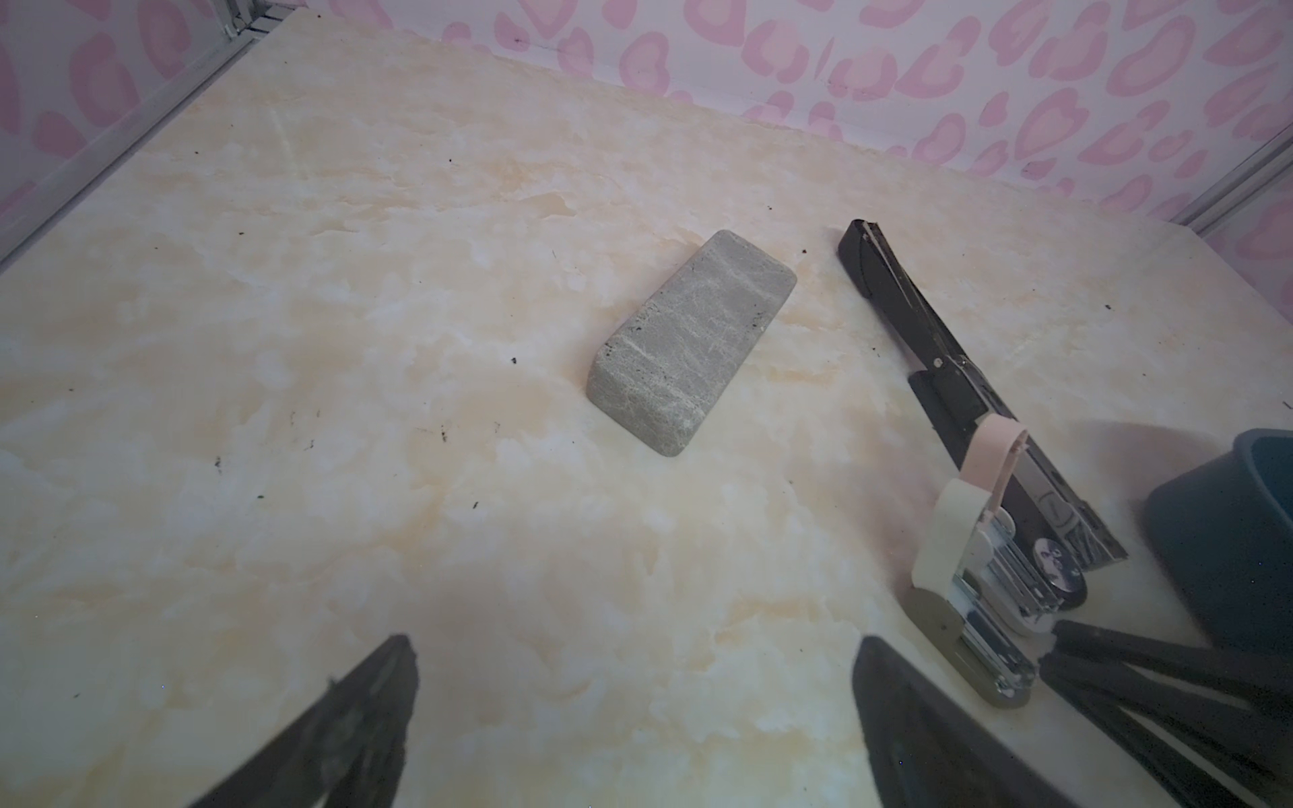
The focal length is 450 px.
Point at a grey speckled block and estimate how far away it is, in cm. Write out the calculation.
Location: (667, 365)
Edge pixels: (643, 305), (737, 369)
Size in the image = √((737 − 643)² + (369 − 305)²) = 114 px
Physical size ≈ 6.4 cm
Depth = focal length × physical size ÷ size in the image = 450 × 6.4 ÷ 114 = 25.3 cm
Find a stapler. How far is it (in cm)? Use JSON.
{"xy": [1066, 543], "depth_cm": 25.2}
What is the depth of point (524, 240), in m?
0.33
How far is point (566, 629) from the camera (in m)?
0.20
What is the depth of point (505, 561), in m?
0.21
